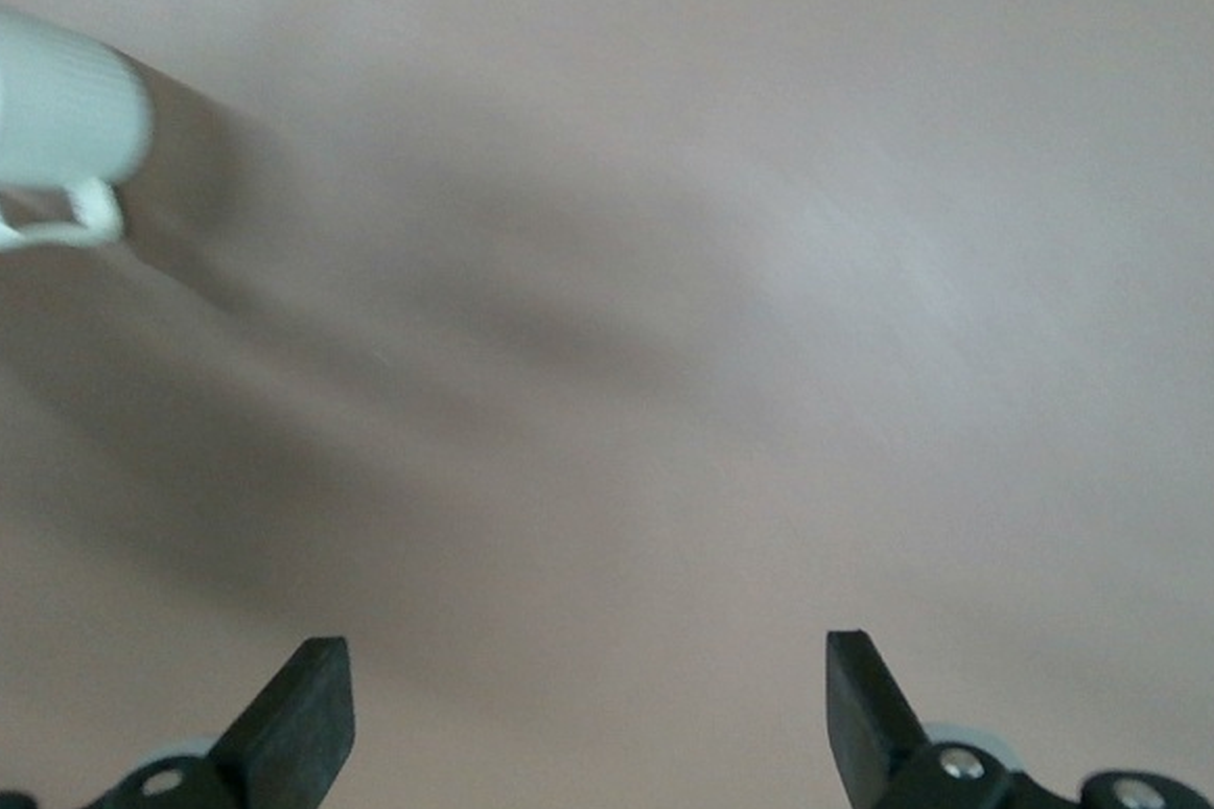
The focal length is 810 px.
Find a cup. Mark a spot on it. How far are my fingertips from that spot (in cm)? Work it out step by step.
Where the fingertips would meet: pixel (591, 644), depth ≈ 16.4 cm
Cup: pixel (44, 118), depth ≈ 35.6 cm
Ahead = object depth - fingertip depth = 35.6 - 16.4 = 19.2 cm
Right of the fingertips ≈ -25.6 cm
Down from the fingertips ≈ -16.3 cm
Straight-line distance = √(ahead² + right² + down²) = √(19.2² + (-25.6)² + (-16.3)²) = 35.9 cm
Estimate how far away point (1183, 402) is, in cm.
39.7
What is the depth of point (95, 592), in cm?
46.2
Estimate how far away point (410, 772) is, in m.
0.47
